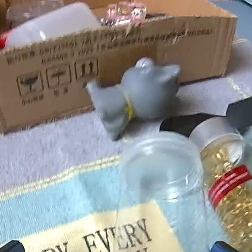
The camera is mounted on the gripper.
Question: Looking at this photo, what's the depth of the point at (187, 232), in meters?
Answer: About 0.184 m.

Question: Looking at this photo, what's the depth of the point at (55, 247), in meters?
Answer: About 0.172 m.

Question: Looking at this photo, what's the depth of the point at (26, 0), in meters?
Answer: About 0.405 m.

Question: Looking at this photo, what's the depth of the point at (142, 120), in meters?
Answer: About 0.264 m.

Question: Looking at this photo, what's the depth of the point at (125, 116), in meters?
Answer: About 0.234 m.

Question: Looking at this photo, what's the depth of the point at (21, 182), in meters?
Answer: About 0.211 m.

